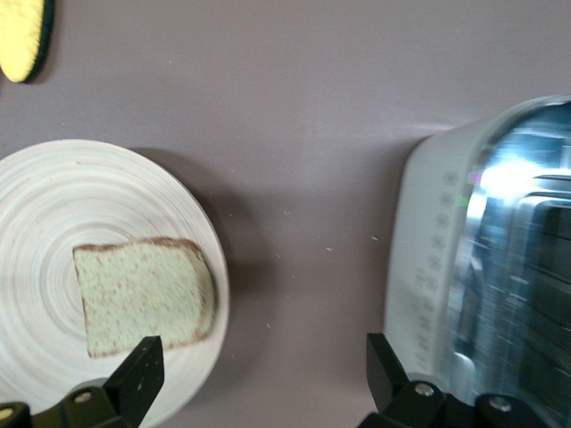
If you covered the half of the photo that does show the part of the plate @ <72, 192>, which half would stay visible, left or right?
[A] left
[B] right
[B] right
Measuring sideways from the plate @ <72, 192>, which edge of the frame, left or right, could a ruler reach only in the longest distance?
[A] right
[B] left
[A] right
